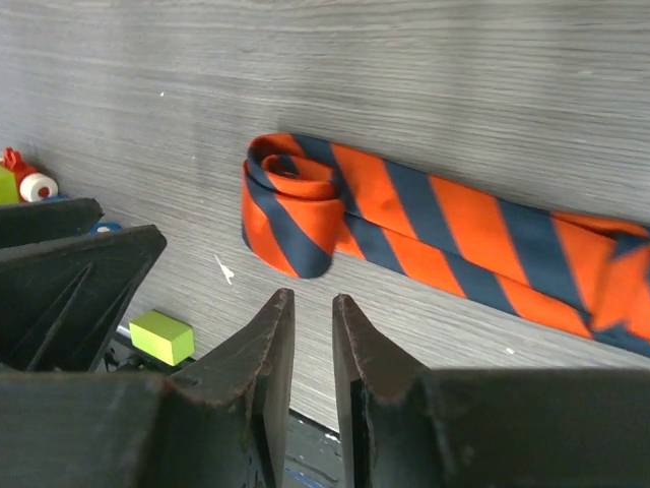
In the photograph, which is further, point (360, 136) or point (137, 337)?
point (137, 337)

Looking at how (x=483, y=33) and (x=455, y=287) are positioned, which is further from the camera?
(x=455, y=287)

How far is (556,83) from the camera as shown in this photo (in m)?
0.177

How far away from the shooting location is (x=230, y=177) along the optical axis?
0.283 metres

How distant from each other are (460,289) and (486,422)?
0.198m

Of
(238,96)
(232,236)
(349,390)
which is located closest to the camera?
(349,390)

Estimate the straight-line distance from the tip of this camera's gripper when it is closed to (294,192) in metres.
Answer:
0.072

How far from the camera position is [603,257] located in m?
0.178

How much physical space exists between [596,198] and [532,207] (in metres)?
0.025

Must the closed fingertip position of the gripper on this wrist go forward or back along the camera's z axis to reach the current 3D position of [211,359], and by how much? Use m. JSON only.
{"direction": "back", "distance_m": 0.061}

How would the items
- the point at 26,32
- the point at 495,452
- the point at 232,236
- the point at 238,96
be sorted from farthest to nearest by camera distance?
1. the point at 26,32
2. the point at 232,236
3. the point at 238,96
4. the point at 495,452

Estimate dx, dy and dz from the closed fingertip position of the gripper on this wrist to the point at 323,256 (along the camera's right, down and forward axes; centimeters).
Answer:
(0.4, -1.4, 6.9)

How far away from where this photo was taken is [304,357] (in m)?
0.306

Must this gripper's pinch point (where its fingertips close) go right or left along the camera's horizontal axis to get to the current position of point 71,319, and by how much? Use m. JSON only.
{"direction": "left", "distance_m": 0.099}

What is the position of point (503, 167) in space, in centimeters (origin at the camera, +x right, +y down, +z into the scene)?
(8.0, -3.4, 19.8)

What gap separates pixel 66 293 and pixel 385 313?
16.4cm

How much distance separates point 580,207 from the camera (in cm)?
18.7

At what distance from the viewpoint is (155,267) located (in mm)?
359

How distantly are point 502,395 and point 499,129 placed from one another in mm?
182

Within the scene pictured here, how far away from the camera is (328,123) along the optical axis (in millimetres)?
234

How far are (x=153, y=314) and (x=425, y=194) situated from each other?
10.68 inches

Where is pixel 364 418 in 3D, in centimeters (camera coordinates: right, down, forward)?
(0.5, 2.3, 5.6)

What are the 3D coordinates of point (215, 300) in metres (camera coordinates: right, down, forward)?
(-0.083, 0.043, 0.334)

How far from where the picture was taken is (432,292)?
0.779 feet

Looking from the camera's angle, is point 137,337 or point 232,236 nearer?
point 232,236

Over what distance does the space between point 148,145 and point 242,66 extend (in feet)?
0.342

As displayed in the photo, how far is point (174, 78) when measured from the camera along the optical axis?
0.277m
